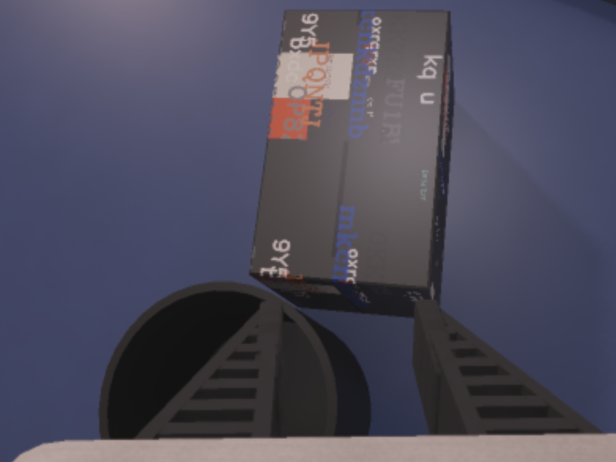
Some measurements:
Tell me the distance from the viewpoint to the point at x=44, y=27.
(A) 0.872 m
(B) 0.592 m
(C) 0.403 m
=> (C)
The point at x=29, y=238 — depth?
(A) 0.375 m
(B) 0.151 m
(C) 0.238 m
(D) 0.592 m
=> (A)
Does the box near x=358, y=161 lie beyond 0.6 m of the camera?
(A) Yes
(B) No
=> (B)
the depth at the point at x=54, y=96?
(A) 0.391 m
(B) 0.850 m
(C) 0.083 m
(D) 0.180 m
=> (A)
